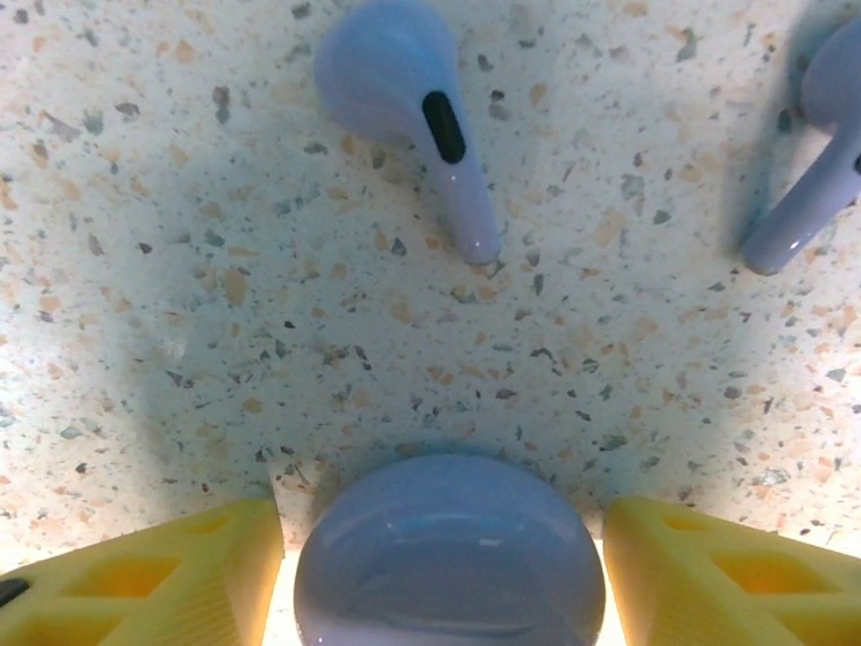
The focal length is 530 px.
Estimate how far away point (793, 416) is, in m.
0.086
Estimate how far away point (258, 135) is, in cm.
6.8
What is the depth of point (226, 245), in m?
0.074
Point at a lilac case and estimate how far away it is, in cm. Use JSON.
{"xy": [448, 552], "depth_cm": 7.2}
